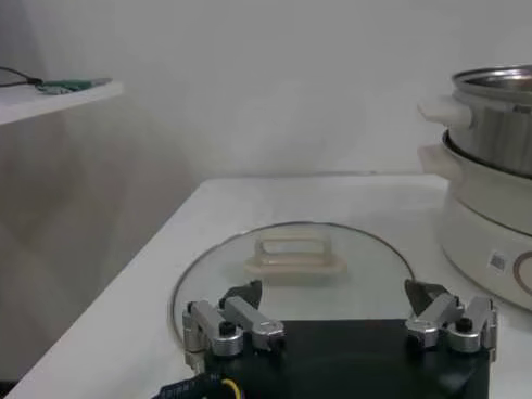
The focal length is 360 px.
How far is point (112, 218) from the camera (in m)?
0.842
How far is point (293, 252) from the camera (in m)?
0.412
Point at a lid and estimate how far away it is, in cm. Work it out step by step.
Pixel: (332, 273)
Opposite edges: (177, 284), (409, 265)
Size in pixels = sqrt((409 - 177)^2 + (284 - 265)^2) = 233 px
Physical size ≈ 29.0 cm
Depth = focal length * physical size / size in pixels = 360 * 29.0 / 233 = 44.8 cm
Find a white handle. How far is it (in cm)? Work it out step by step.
Pixel: (439, 164)
Opposite edges: (430, 173), (449, 154)
Size in pixels = sqrt((449 - 430)^2 + (173 - 154)^2) = 27 px
Physical size ≈ 3.0 cm
Depth = focal length * physical size / size in pixels = 360 * 3.0 / 27 = 40.0 cm
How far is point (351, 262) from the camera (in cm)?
46.2
